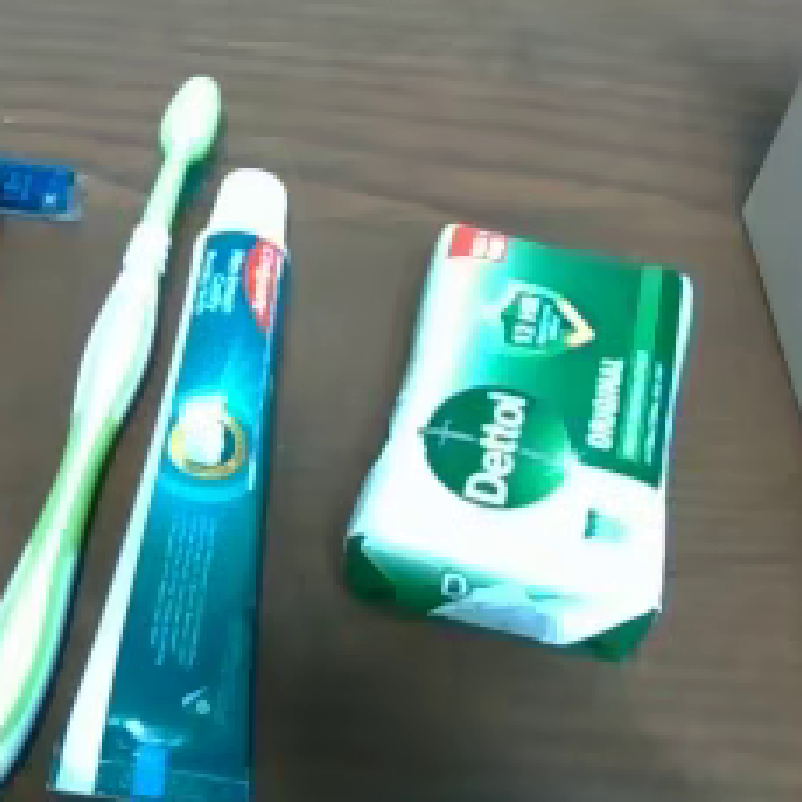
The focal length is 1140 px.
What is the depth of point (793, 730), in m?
0.216
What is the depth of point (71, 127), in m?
0.300
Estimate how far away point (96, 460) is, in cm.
23.1
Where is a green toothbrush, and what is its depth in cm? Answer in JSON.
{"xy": [15, 660], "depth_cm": 20.4}
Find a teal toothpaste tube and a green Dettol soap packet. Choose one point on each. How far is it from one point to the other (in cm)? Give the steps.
Teal toothpaste tube: pixel (155, 751), depth ≈ 19.7 cm
Green Dettol soap packet: pixel (506, 527), depth ≈ 20.3 cm
Gap in the image plane ≈ 7.2 cm
Depth gap = 20.3 - 19.7 = 0.6 cm
Straight-line distance = √(gap in the image plane² + depth gap²) = √(7.2² + 0.6²) = 7.2 cm
